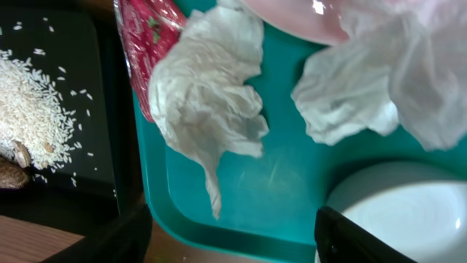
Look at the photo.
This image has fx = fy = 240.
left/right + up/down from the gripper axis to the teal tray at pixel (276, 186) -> Right 3.4 cm and down 5.1 cm.
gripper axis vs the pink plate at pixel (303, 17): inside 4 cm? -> No.
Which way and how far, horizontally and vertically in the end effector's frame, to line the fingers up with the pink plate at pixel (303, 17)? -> Right 3.9 cm and up 7.1 cm.
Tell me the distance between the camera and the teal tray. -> 19.1 cm.
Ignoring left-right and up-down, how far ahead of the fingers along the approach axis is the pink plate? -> 7.3 cm.
